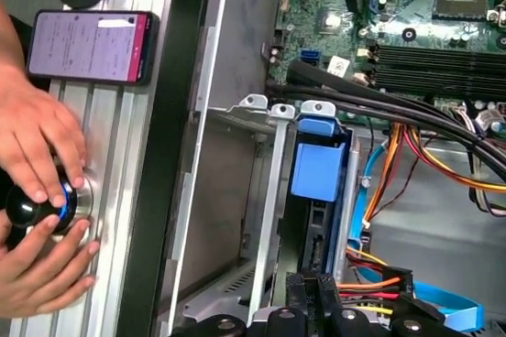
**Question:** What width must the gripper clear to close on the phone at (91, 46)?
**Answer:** around 3.1in

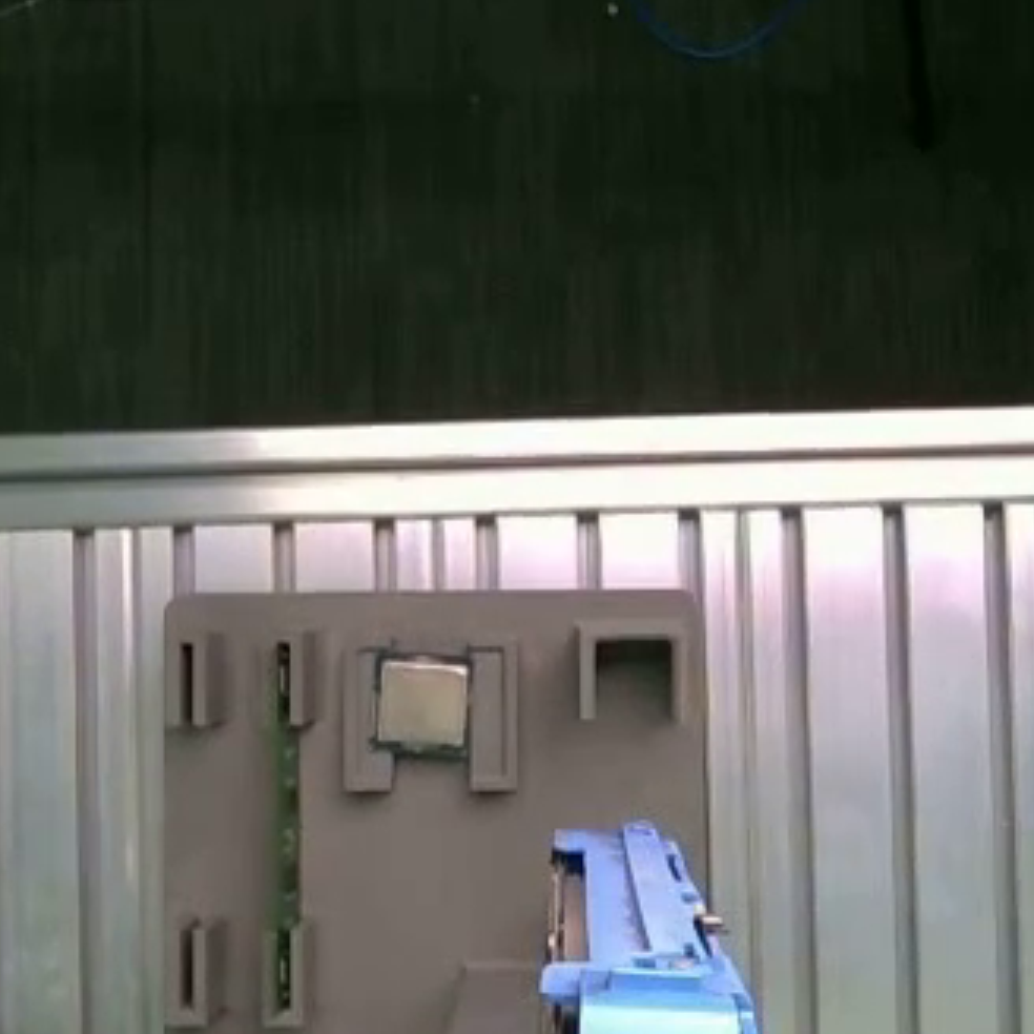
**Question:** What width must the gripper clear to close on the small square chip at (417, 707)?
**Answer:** around 1.3in

